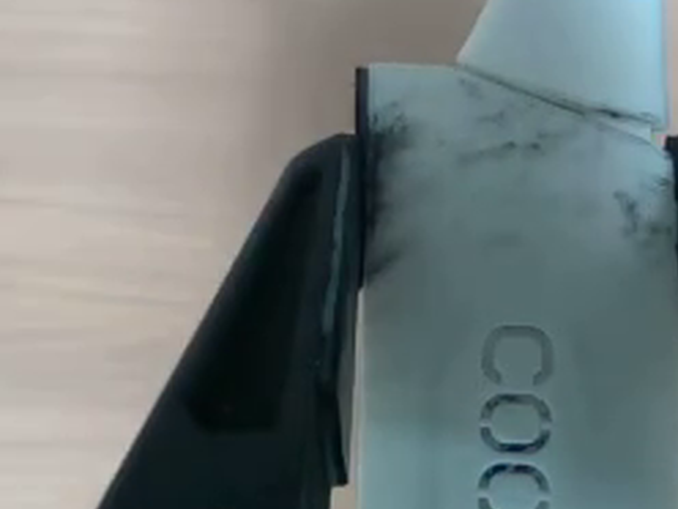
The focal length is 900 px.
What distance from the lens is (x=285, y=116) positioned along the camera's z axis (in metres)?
0.292

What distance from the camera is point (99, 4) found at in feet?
1.046

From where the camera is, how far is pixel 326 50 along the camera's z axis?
0.954 feet

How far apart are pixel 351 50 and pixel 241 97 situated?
40 millimetres

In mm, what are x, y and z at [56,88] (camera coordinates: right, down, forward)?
(-97, -58, 321)

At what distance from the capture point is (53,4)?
1.071ft

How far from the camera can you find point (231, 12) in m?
0.299

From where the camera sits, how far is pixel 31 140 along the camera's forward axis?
0.318 m

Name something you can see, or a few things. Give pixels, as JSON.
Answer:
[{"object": "knife", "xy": [526, 327]}]

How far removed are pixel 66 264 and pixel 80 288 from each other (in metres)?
0.010

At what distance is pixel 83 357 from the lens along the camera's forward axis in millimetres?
291

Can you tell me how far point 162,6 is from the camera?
0.307m

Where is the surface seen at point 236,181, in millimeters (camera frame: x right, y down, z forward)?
(-33, -24, 298)
